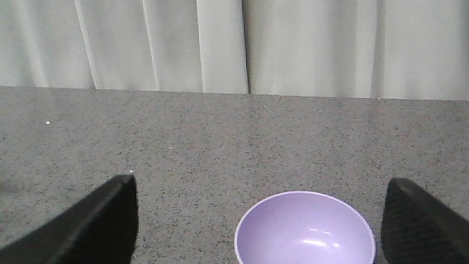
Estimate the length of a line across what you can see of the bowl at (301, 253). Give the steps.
Actual span ≈ 12.8 cm
Endpoints: (234, 253), (375, 253)
Span in the image = 375 − 234 = 141 px
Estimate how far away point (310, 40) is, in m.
0.765
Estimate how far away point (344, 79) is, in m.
0.788
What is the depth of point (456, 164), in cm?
59.0
